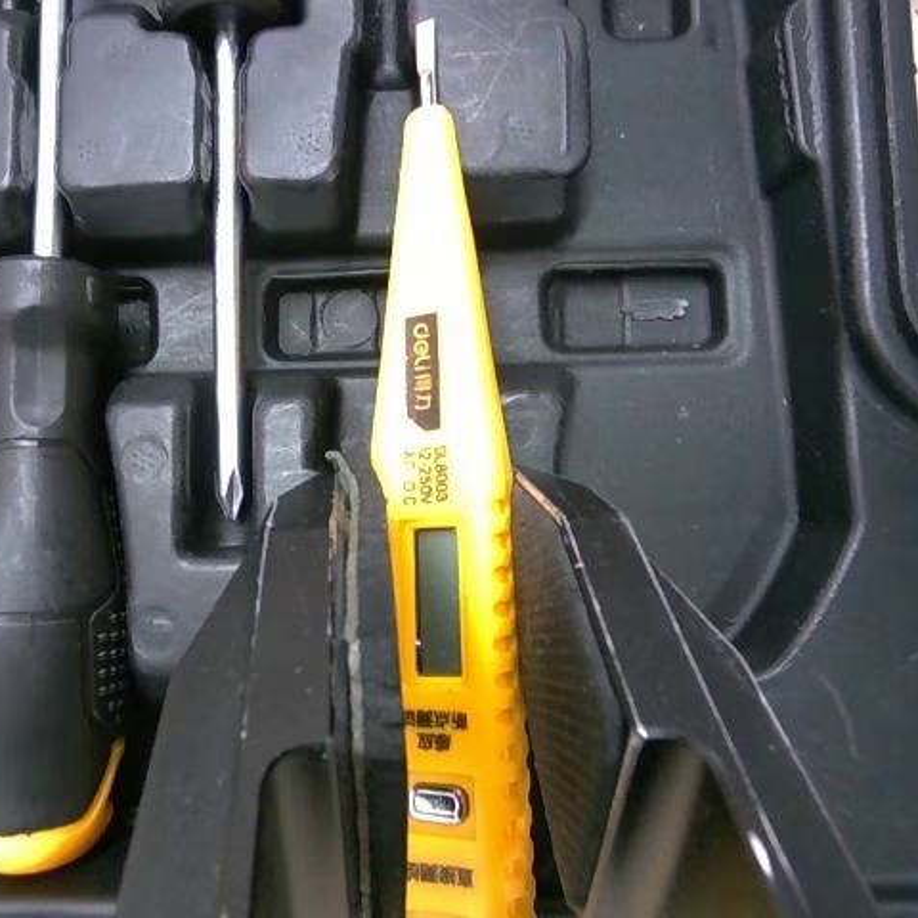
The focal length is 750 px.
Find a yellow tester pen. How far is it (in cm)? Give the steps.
Pixel: (427, 364)
Edge pixels: (379, 475), (510, 465)
Size in pixels = √((510 - 379)² + (475 - 465)²) = 131 px
Physical size ≈ 1.7 cm
Distance = focal length · physical size / size in pixels = 750 · 1.7 / 131 = 9.7 cm
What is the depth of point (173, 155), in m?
0.108
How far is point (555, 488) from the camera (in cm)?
8.9
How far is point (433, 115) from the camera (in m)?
0.104
